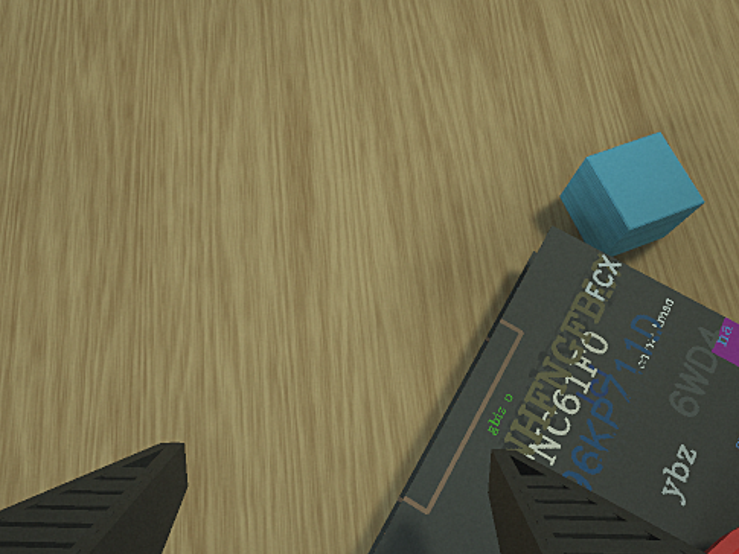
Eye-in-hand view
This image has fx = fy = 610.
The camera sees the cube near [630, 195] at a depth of 17 centimetres.
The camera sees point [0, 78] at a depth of 21 centimetres.
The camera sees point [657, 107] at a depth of 22 centimetres.
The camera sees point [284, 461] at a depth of 17 centimetres.
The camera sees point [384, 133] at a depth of 21 centimetres.
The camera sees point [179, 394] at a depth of 18 centimetres.
